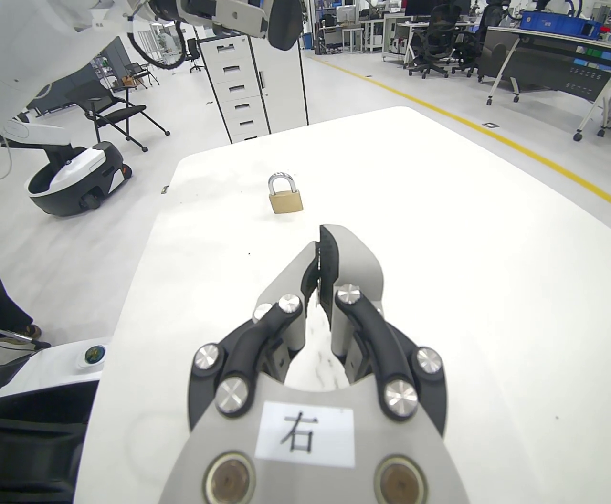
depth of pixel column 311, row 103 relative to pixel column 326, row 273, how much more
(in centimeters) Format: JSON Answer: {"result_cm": 308.3}
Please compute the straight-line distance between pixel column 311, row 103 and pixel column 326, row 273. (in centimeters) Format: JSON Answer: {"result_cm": 363.4}
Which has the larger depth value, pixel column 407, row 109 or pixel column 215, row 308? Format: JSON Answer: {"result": "pixel column 407, row 109"}
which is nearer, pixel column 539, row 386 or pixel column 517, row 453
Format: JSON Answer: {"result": "pixel column 517, row 453"}
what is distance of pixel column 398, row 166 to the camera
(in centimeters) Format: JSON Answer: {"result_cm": 38.1}
